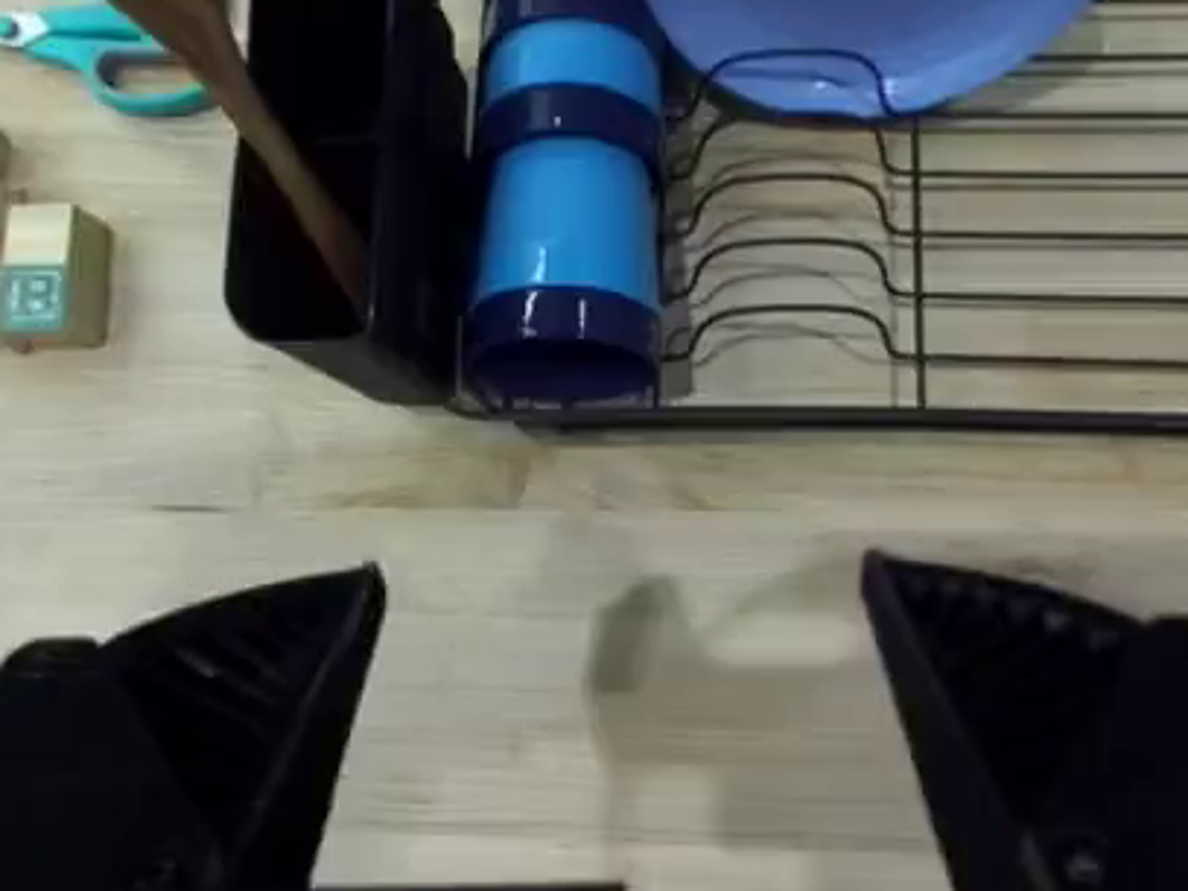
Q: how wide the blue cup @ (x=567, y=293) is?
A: around 6.6 cm
